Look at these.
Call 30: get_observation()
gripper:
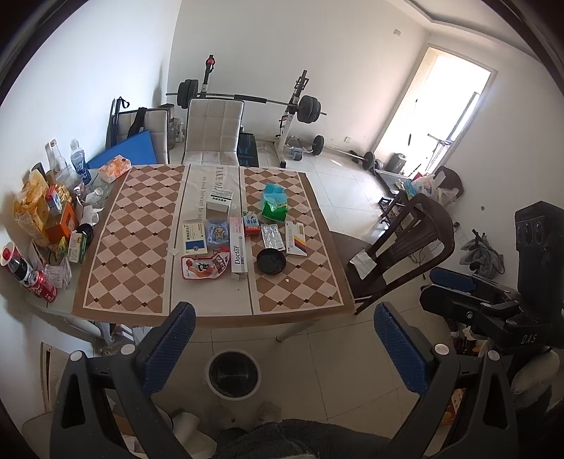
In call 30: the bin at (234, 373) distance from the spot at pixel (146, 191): 94.9 cm
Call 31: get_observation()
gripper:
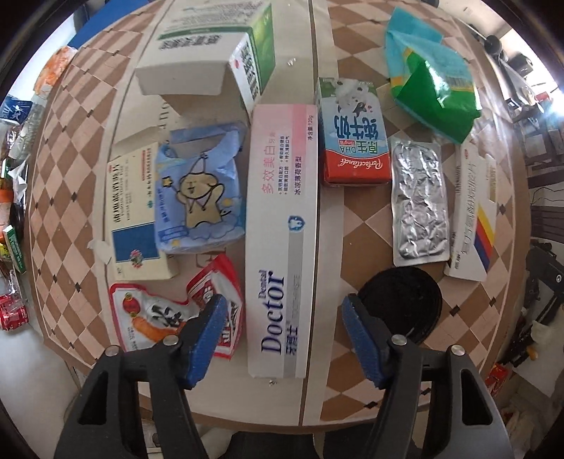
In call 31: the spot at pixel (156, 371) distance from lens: 5.5 cm
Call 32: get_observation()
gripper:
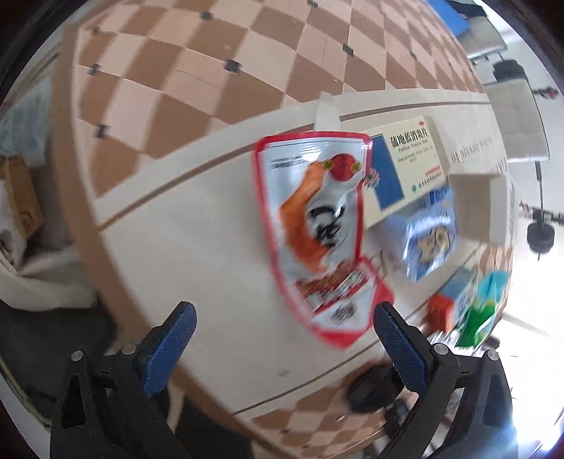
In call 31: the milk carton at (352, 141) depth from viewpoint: 14.2 cm
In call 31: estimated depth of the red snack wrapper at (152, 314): 17.5 cm
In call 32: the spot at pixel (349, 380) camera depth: 23.7 cm
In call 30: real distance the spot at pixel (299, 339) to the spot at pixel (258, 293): 81.4 cm
